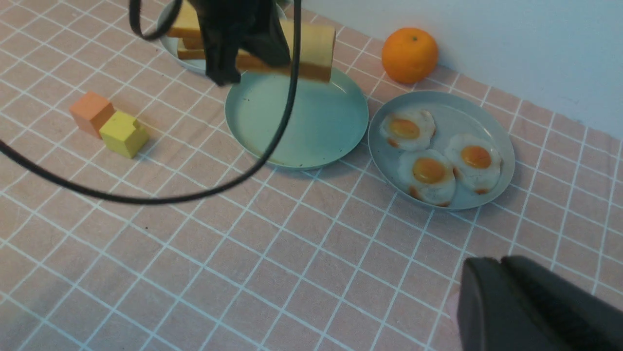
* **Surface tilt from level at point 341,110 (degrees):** 4
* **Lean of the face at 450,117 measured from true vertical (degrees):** 88
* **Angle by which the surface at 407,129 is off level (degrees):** 6
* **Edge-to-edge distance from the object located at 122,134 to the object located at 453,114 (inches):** 11
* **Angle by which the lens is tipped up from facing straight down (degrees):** 34
